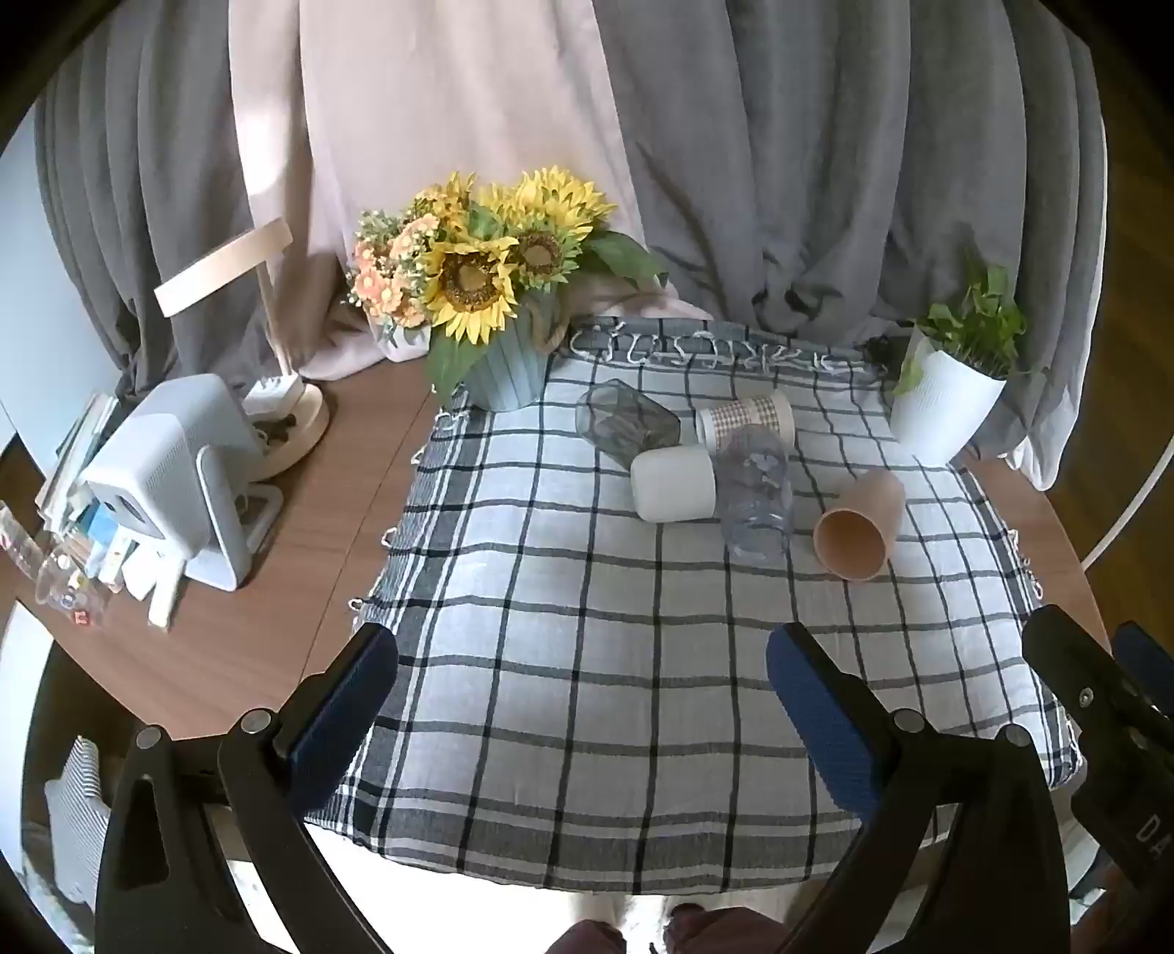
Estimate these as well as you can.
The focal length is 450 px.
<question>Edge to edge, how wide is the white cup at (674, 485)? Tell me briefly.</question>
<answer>The white cup at (674, 485): about 71 mm.</answer>
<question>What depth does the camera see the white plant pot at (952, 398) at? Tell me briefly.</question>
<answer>Close to 378 mm.</answer>
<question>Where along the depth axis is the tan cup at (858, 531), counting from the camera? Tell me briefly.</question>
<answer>Around 371 mm.</answer>
